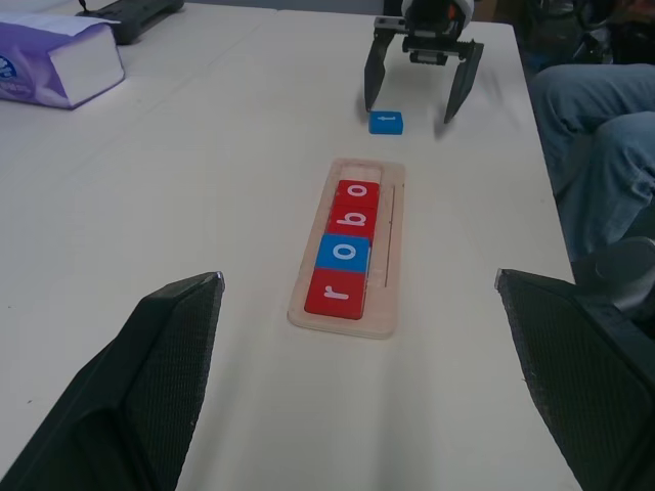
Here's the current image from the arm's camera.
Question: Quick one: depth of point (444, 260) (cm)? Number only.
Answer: 23.3

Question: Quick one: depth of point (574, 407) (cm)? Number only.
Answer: 7.2

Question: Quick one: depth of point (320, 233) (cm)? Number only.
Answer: 24.4

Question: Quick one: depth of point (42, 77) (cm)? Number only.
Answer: 34.5

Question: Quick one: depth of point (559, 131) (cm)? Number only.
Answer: 94.7

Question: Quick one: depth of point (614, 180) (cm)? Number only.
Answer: 84.8

